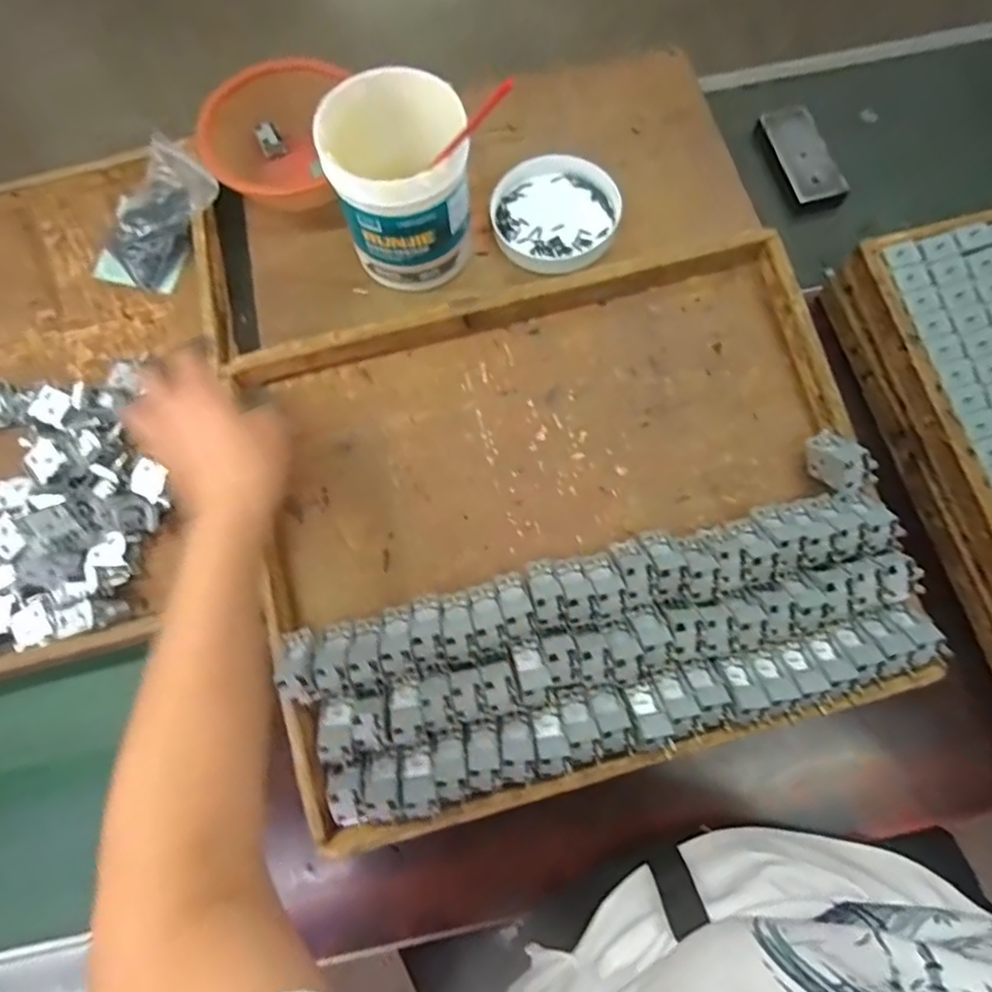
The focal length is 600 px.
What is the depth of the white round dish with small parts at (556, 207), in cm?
60.8
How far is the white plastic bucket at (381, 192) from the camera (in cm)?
53.9
